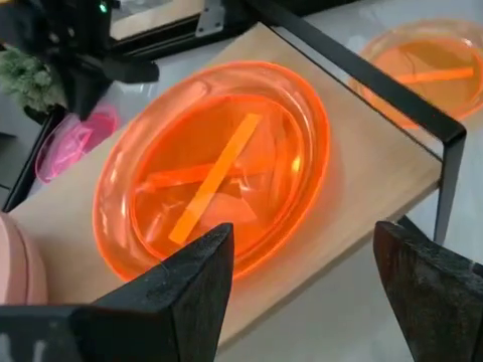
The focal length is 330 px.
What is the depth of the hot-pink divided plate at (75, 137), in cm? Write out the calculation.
Physical size ~ 16.3 cm
Edge pixels: (35, 166), (111, 107)
Size in pixels = sqrt((111 - 35)**2 + (166 - 107)**2) = 96 px
Distance = focal length * physical size / size in pixels = 330 * 16.3 / 96 = 56.0 cm
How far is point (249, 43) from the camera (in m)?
0.261
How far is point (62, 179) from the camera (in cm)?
26.2
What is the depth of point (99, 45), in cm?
34.7
